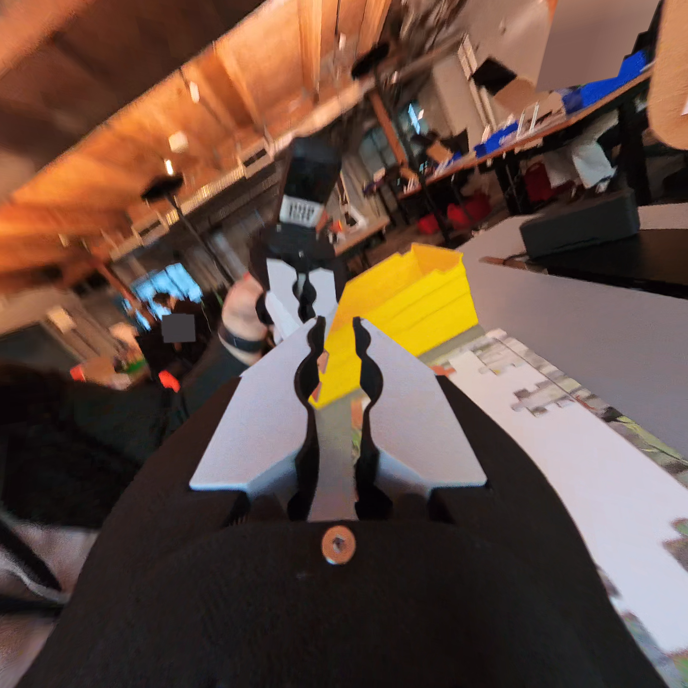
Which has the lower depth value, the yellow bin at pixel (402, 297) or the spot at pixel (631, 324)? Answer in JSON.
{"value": "spot at pixel (631, 324)"}
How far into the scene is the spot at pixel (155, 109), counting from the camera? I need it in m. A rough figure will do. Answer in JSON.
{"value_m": 3.81}
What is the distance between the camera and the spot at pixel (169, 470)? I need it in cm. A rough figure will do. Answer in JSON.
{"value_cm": 7}
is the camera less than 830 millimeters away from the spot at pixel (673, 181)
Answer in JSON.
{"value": false}
